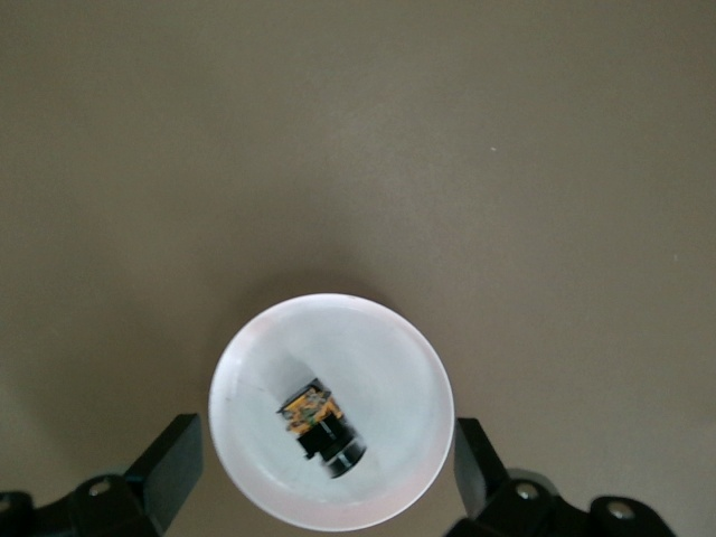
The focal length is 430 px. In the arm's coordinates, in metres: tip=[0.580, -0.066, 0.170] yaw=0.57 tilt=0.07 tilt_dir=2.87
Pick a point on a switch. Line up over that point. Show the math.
Switch: pixel (322, 426)
Where the gripper would land: (355, 334)
Gap right in the picture ≈ -0.023 m
Gap up in the picture ≈ -0.062 m
Picture right, in the arm's axes = (cos(yaw), sin(yaw)) = (cos(0.57), sin(0.57)) = (0.842, 0.540)
Picture up, in the arm's axes = (-sin(yaw), cos(yaw)) = (-0.540, 0.842)
Move = gap right × picture right + gap up × picture up = -0.023 × (0.842, 0.540) + (-0.062) × (-0.540, 0.842) = (0.014, -0.065) m
New position = tip + move = (0.580, -0.066) + (0.014, -0.065) = (0.594, -0.131) m
Length of the move = √(0.014² + (-0.065)²) = 0.066 m
Lined up before the move (within 0.02 m)? 0.066 ≥ 0.02, so no
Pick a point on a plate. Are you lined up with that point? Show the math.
Plate: pixel (391, 375)
Where the gripper would land: (355, 334)
Gap right in the picture ≈ 0.027 m
Gap up in the picture ≈ -0.033 m
Picture right, in the arm's axes = (cos(yaw), sin(yaw)) = (cos(0.57), sin(0.57)) = (0.842, 0.540)
Picture up, in the arm's axes = (-sin(yaw), cos(yaw)) = (-0.540, 0.842)
Move = gap right × picture right + gap up × picture up = 0.027 × (0.842, 0.540) + (-0.033) × (-0.540, 0.842) = (0.041, -0.013) m
New position = tip + move = (0.580, -0.066) + (0.041, -0.013) = (0.621, -0.079) m
Length of the move = √(0.041² + (-0.013)²) = 0.043 m
Lined up (within 0.02 m)? 0.043 ≥ 0.02, so no
